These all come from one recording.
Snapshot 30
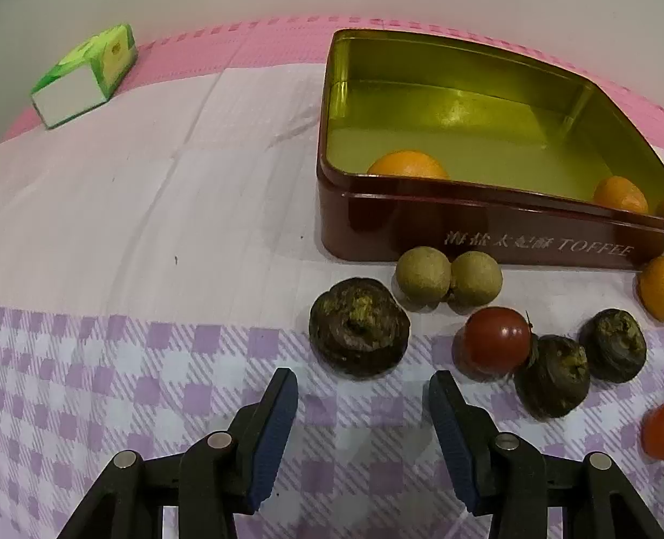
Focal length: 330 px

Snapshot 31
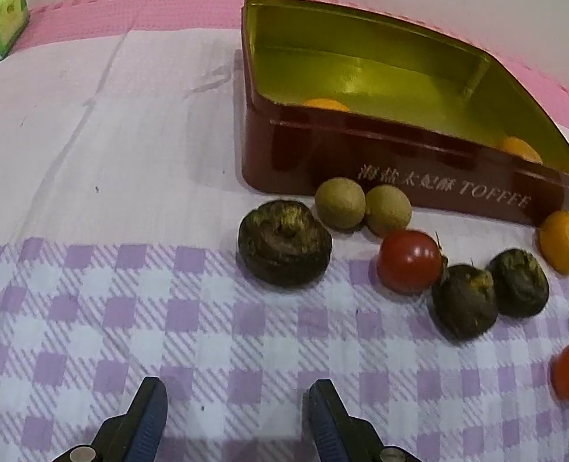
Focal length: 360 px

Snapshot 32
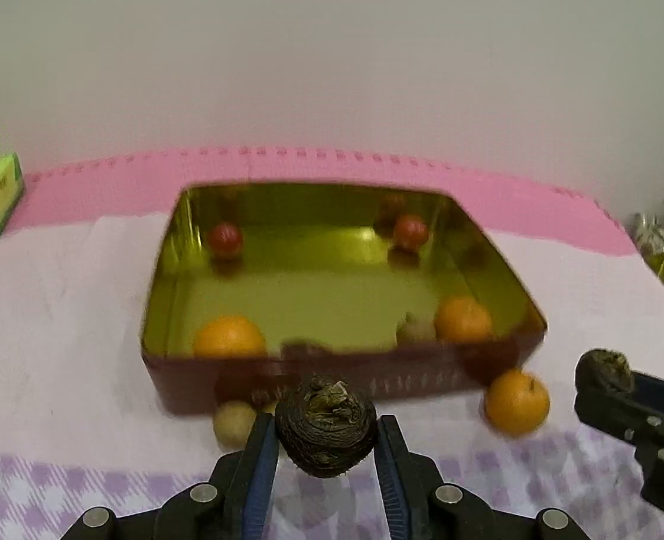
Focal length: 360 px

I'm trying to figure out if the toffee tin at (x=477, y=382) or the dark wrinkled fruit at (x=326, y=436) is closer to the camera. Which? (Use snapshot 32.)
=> The dark wrinkled fruit is the nearer one.
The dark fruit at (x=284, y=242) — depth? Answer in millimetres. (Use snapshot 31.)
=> Its depth is about 137 millimeters.
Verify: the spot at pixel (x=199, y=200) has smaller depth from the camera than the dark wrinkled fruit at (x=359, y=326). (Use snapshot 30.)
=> No.
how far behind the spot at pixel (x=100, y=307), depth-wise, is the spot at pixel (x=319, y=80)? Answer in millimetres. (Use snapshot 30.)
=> Close to 99 millimeters.
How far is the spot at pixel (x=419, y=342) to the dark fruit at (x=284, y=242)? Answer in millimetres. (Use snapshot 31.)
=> It's about 74 millimeters.
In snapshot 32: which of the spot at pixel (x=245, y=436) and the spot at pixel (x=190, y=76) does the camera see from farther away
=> It's the spot at pixel (x=190, y=76).
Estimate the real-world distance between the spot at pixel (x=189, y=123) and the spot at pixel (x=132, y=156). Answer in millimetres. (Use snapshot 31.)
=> ~41 millimeters
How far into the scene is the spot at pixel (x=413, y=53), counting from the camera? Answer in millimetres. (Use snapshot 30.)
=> It's roughly 214 millimeters from the lens.
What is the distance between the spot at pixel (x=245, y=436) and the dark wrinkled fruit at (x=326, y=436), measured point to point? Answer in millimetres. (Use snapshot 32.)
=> About 73 millimeters apart.
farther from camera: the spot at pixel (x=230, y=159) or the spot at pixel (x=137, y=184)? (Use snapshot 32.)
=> The spot at pixel (x=230, y=159) is further away.
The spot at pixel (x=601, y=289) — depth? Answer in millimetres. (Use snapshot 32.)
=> Close to 342 millimeters.
